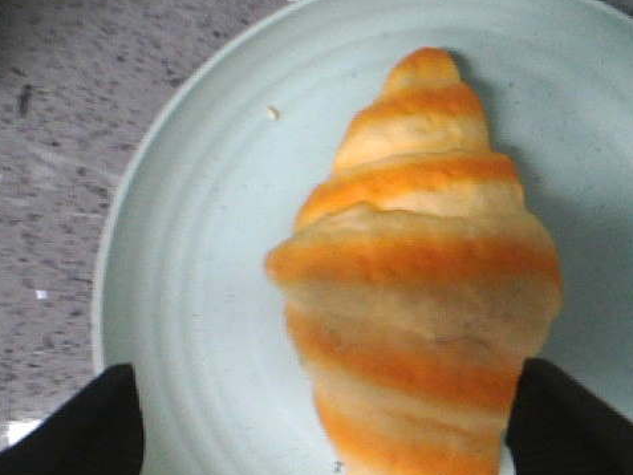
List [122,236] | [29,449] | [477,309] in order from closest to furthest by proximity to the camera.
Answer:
[29,449] < [477,309] < [122,236]

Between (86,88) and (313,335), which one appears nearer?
(313,335)

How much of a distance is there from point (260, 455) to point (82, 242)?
96 mm

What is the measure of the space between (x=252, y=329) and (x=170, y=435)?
0.137 feet

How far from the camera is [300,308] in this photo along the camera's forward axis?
182 millimetres

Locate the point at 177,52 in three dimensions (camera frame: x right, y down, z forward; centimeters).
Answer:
(-4.9, -6.6, 23.2)

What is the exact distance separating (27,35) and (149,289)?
0.107 metres

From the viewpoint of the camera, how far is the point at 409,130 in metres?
0.185

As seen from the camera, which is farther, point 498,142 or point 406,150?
point 498,142

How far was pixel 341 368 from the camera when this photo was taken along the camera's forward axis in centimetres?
17.5

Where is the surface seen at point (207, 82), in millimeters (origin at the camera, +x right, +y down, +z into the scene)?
(-34, -48, 204)

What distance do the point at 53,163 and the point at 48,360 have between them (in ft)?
0.226

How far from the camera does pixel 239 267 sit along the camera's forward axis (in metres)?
0.219

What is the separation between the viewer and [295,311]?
184 millimetres

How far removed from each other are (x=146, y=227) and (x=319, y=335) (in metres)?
0.070

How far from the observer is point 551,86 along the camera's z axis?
20.7 centimetres

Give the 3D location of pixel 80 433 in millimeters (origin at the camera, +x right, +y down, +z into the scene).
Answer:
(-32, 27, 90)

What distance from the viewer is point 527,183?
0.210 meters

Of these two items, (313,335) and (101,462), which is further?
(313,335)

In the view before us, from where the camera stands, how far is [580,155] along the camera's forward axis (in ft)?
0.681

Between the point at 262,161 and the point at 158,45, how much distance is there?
5.8 centimetres

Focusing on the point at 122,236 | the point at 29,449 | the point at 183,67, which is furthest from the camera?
the point at 183,67

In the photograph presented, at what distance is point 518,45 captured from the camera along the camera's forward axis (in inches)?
8.07
